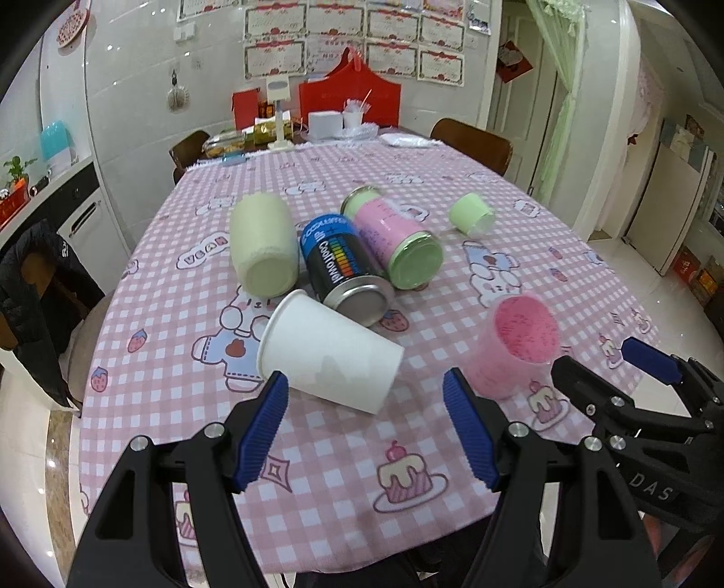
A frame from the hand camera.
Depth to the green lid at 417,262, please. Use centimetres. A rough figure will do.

27

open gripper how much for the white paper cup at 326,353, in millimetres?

60

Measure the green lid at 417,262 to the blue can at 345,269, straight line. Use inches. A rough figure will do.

3

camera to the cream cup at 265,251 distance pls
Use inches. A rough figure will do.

9

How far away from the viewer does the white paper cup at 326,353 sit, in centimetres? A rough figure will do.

17

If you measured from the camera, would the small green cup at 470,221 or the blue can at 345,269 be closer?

blue can

